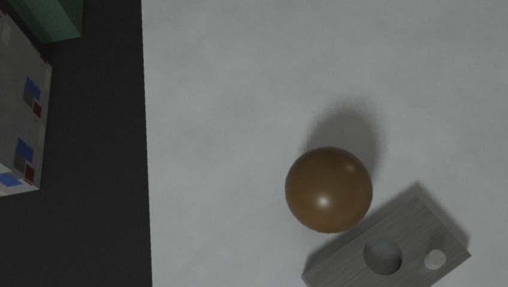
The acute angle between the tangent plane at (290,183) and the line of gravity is 29 degrees.
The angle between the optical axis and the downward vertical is 29 degrees.
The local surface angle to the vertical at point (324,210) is 40 degrees.
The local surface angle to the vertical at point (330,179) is 81 degrees.
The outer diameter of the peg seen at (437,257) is 1 centimeter.
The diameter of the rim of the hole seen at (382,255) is 3 centimeters.
